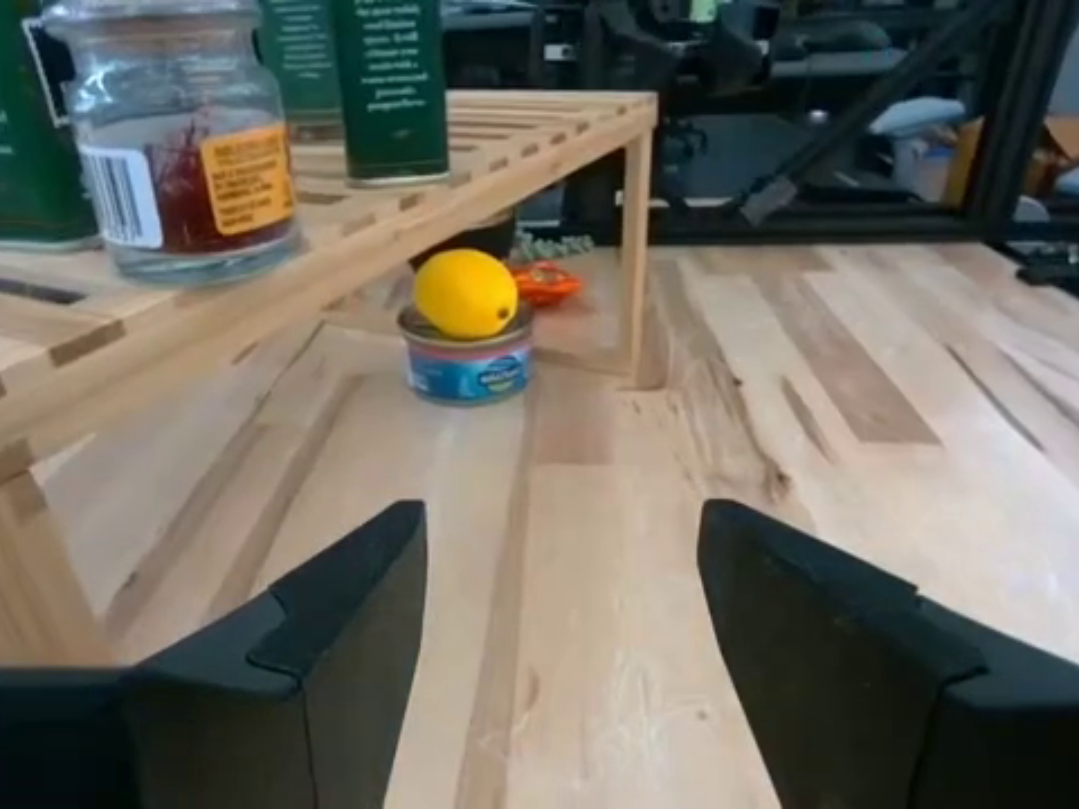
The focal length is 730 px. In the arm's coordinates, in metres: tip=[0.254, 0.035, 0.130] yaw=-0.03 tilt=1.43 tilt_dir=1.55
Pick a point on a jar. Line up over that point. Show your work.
Jar: at (183, 138)
Where the gripper would land: below the picture
Error right in the picture ≈ -0.064 m
Error up in the picture ≈ 0.060 m
Picture right, in the arm's axes = (cos(yaw), sin(yaw)) = (cos(-0.03), sin(-0.03)) = (1.000, -0.030)
Picture up, in the arm's axes = (-sin(yaw), cos(yaw)) = (0.030, 1.000)
Move = error right × picture right + error up × picture up = -0.064 × (1.000, -0.030) + 0.060 × (0.030, 1.000) = (-0.062, 0.062) m
Target = tip + move = (0.254, 0.035) + (-0.062, 0.062) = (0.192, 0.097) m
Length of the move = √((-0.062)² + 0.062²) = 0.088 m
Lined up before the move (within 0.02 m)? 0.088 ≥ 0.02, so no
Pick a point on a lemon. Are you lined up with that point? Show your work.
Lemon: at (466, 293)
Where the gripper would land: below the picture
Error right in the picture ≈ -0.022 m
Error up in the picture ≈ 0.310 m
Picture right, in the arm's axes = (cos(yaw), sin(yaw)) = (cos(-0.03), sin(-0.03)) = (1.000, -0.030)
Picture up, in the arm's axes = (-sin(yaw), cos(yaw)) = (0.030, 1.000)
Move = error right × picture right + error up × picture up = -0.022 × (1.000, -0.030) + 0.310 × (0.030, 1.000) = (-0.013, 0.311) m
Target = tip + move = (0.254, 0.035) + (-0.013, 0.311) = (0.241, 0.346) m
Length of the move = √((-0.013)² + 0.311²) = 0.311 m
Lined up (within 0.02 m)? 0.311 ≥ 0.02, so no
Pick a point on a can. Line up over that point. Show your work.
Can: at (466, 371)
Where the gripper would land: below the picture
Error right in the picture ≈ -0.025 m
Error up in the picture ≈ 0.306 m
Picture right, in the arm's axes = (cos(yaw), sin(yaw)) = (cos(-0.03), sin(-0.03)) = (1.000, -0.030)
Picture up, in the arm's axes = (-sin(yaw), cos(yaw)) = (0.030, 1.000)
Move = error right × picture right + error up × picture up = -0.025 × (1.000, -0.030) + 0.306 × (0.030, 1.000) = (-0.016, 0.307) m
Target = tip + move = (0.254, 0.035) + (-0.016, 0.307) = (0.238, 0.342) m
Length of the move = √((-0.016)² + 0.307²) = 0.307 m
Lined up before the move (within 0.02 m)? 0.307 ≥ 0.02, so no
